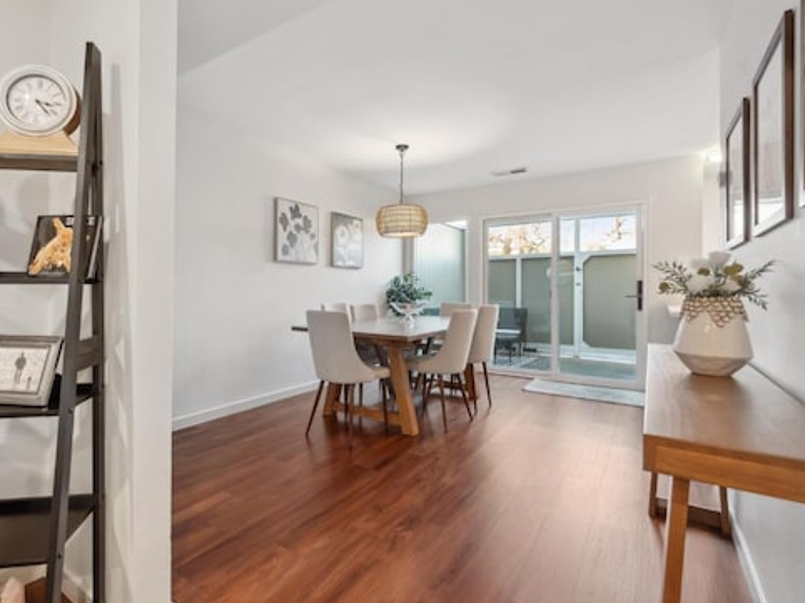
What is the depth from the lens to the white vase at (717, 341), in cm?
127.1
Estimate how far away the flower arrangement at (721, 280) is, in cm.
130.1
